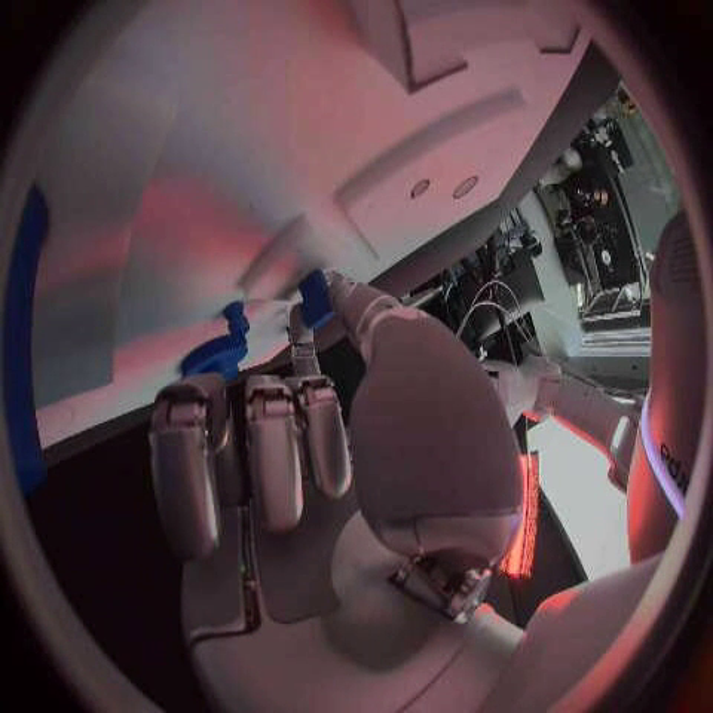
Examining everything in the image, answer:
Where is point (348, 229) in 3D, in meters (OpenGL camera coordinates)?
(-0.002, 0.062, -0.112)

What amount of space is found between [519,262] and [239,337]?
1641 millimetres

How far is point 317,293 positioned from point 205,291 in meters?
0.067

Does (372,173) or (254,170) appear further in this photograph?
(372,173)

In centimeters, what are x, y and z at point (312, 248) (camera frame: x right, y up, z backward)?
(-2.2, 5.0, -10.8)

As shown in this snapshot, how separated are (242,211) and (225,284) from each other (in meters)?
0.042

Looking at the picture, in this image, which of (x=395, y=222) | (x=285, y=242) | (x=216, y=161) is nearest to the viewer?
(x=216, y=161)

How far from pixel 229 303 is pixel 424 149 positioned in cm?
12.6

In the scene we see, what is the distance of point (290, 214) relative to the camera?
78mm

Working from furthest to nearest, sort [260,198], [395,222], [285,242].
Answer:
[395,222], [285,242], [260,198]

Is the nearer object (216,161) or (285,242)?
(216,161)

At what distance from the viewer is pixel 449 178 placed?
94 millimetres

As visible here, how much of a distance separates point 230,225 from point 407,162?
0.078 m

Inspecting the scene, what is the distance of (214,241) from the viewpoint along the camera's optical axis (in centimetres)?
6.4

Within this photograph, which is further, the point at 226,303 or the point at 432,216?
the point at 432,216

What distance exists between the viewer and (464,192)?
119mm

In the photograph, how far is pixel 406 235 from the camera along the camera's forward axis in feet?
0.500

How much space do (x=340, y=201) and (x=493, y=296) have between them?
0.710 meters

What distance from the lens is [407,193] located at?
9.4cm

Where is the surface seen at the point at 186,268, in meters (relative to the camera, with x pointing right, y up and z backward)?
(-0.069, 0.030, -0.064)

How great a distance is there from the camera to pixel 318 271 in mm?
129

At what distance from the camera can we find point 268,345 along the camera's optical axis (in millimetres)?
246

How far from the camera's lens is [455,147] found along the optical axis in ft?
0.225
